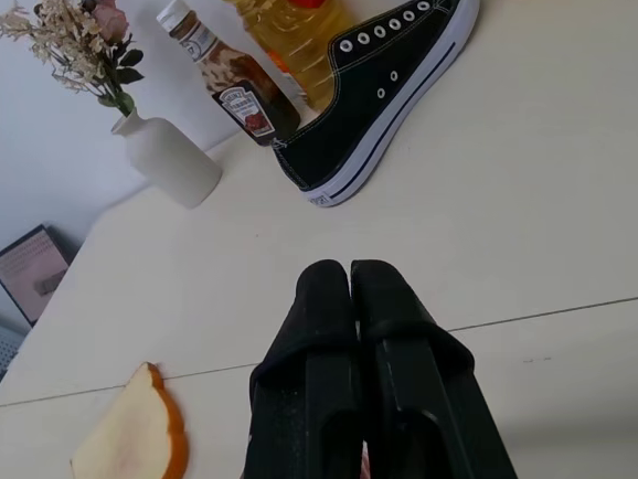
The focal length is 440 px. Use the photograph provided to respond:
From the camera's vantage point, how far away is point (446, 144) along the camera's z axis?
35.5 cm

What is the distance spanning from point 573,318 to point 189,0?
1.808 ft

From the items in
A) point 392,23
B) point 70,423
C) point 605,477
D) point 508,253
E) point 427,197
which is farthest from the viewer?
point 70,423

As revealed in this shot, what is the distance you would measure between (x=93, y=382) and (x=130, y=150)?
0.942 ft

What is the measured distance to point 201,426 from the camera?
332mm

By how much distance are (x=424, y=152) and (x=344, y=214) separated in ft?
0.28

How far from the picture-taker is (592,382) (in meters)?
0.20

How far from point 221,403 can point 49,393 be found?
0.35 metres

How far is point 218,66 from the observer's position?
483 mm

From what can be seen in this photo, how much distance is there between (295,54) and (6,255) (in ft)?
3.25

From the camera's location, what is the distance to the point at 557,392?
20.1cm

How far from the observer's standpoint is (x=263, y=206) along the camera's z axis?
47.9 centimetres

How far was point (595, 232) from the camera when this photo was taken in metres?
0.23

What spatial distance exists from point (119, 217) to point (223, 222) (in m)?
0.38

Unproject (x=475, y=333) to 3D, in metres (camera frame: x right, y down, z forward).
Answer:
(0.086, 0.052, 0.242)

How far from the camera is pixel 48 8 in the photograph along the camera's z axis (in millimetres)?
440

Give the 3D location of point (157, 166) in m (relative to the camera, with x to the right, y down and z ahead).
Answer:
(-0.210, -0.095, 0.553)

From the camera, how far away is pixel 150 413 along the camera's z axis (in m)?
0.36

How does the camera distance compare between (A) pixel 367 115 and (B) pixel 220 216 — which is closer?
(A) pixel 367 115

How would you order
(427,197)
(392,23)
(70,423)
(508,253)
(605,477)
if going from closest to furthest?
(605,477)
(508,253)
(427,197)
(392,23)
(70,423)

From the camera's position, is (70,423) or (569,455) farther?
(70,423)

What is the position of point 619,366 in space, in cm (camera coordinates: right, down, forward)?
(13.2, 5.6, 19.3)

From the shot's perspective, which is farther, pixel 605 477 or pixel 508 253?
pixel 508 253
